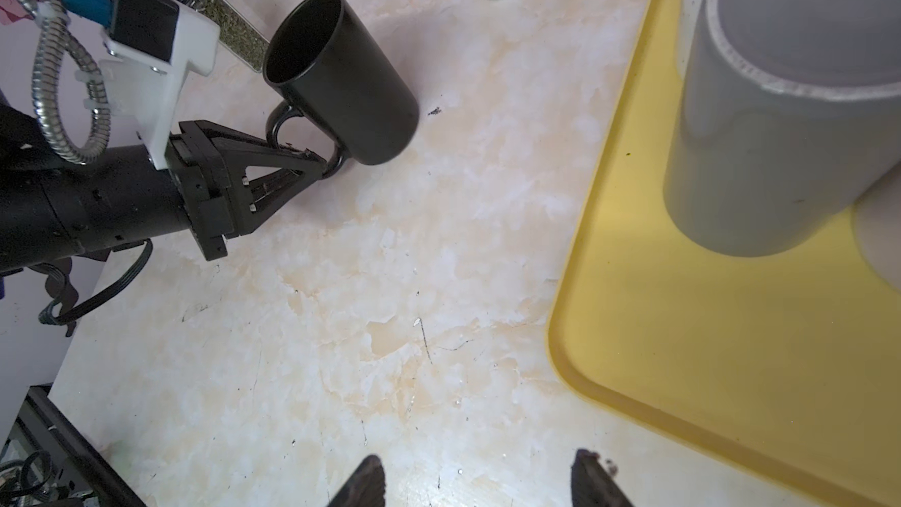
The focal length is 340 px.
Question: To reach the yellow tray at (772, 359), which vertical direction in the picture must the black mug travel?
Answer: down

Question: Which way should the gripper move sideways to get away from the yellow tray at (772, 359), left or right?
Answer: left

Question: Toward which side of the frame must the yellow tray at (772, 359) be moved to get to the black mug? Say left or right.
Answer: left

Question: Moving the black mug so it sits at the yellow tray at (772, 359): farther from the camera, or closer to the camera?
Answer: closer

